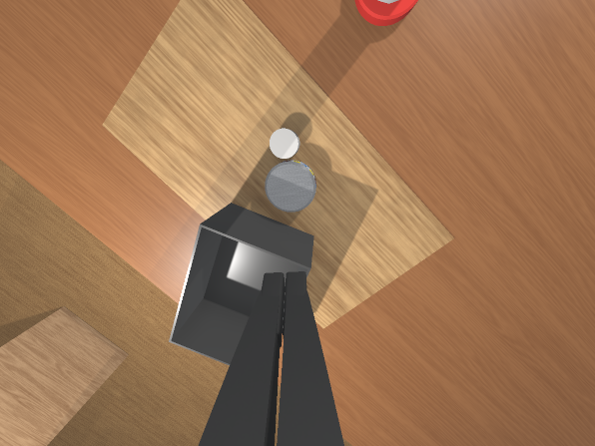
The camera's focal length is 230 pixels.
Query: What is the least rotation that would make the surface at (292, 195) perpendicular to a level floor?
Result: 90°
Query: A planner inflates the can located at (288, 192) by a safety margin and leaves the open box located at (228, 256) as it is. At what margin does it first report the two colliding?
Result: 34 mm
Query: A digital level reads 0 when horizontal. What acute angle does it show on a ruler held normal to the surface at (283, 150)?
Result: 90°
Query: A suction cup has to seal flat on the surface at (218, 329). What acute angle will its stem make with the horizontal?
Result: 0°
